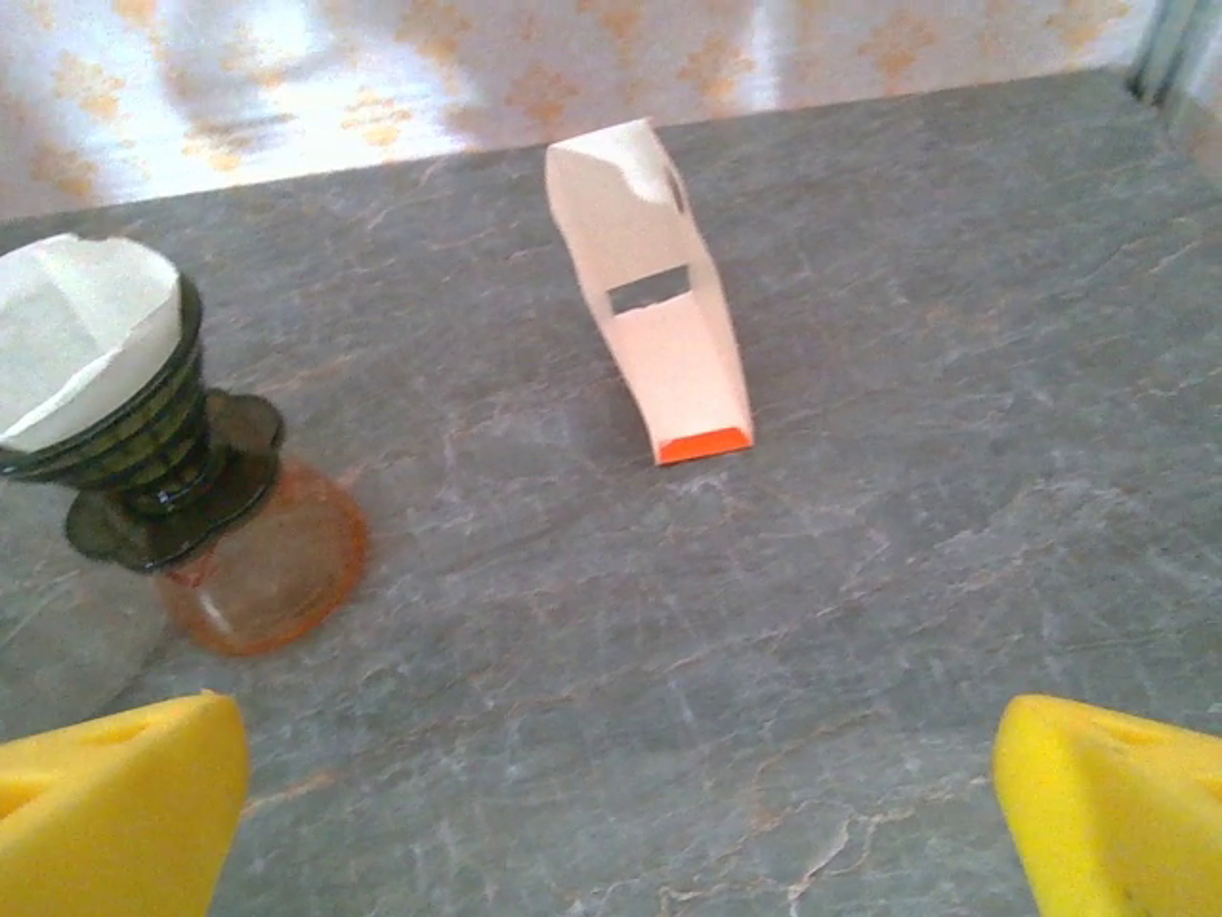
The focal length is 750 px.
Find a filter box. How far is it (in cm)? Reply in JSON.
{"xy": [650, 308], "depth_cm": 48.0}
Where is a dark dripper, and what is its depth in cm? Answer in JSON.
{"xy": [157, 444], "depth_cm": 28.1}
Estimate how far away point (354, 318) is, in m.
0.524
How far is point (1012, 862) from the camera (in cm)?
27.4
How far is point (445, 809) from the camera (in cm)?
31.3
